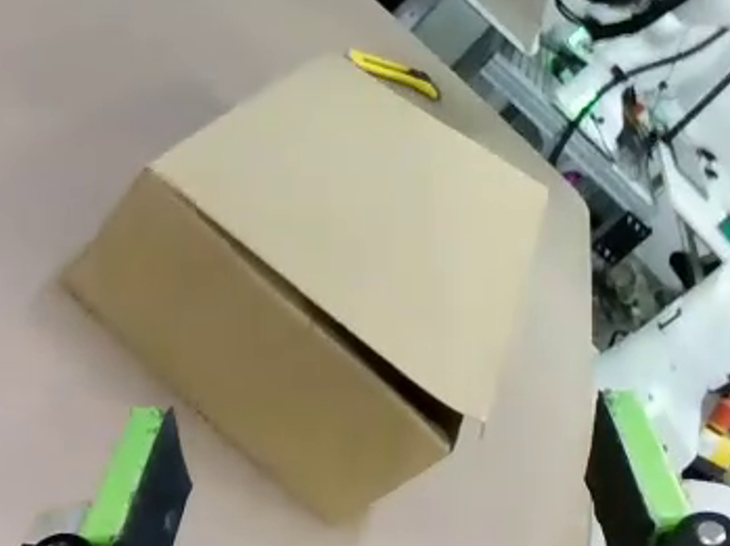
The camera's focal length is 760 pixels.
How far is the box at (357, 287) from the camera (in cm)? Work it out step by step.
Actual size: about 18.2 cm
Edge pixels: (189, 138), (490, 404)
Apparent size = sqrt((490 - 189)^2 + (404 - 138)^2) = 402 px
Depth = focal length * actual size / apparent size = 760 * 18.2 / 402 = 34.4 cm
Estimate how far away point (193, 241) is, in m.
0.309
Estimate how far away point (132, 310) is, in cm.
33.6
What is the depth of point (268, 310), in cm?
30.9
